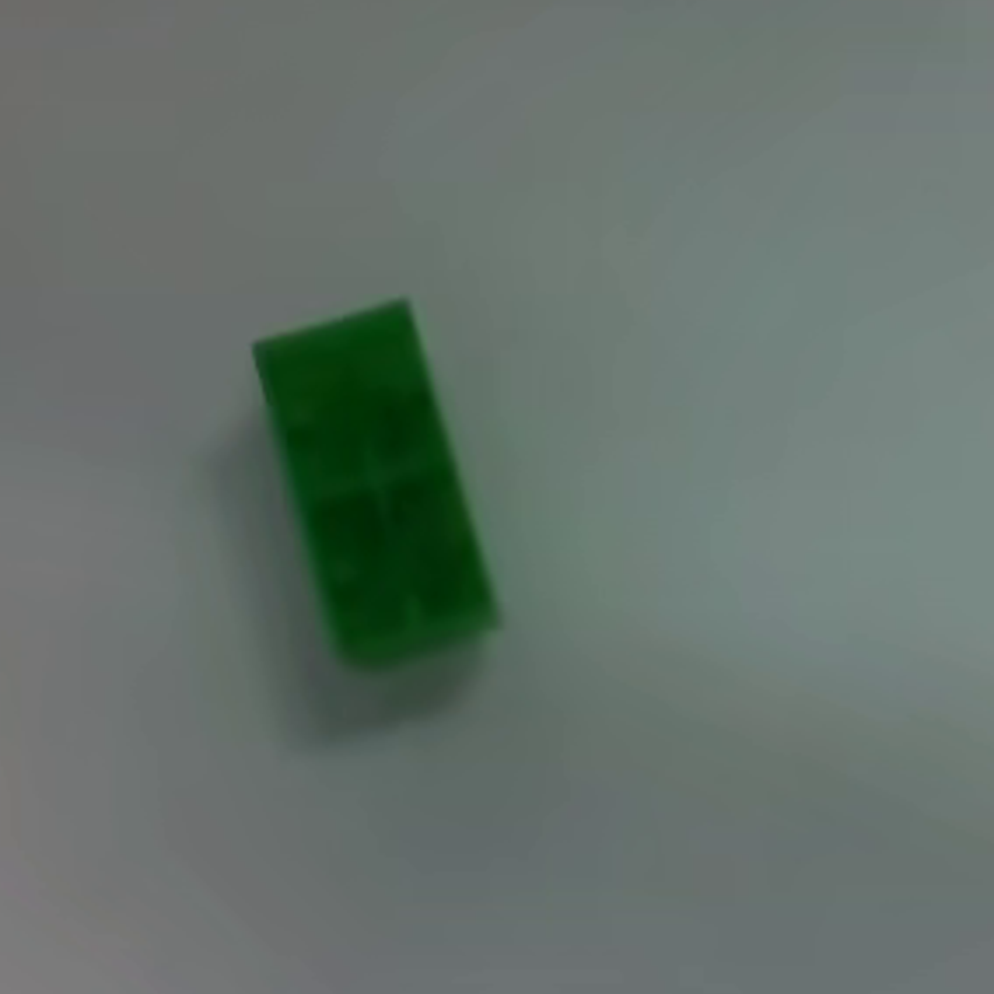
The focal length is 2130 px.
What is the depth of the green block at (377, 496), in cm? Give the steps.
Real span ≈ 3.3 cm
Opposite edges: (328, 324), (423, 654)
Span in pixels = sqrt((423 - 328)^2 + (654 - 324)^2) = 343 px
Depth = focal length * real span / span in pixels = 2130 * 3.3 / 343 = 20.5 cm
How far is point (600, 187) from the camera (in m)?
0.218
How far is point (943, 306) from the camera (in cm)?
21.3
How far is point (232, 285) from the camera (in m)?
0.218
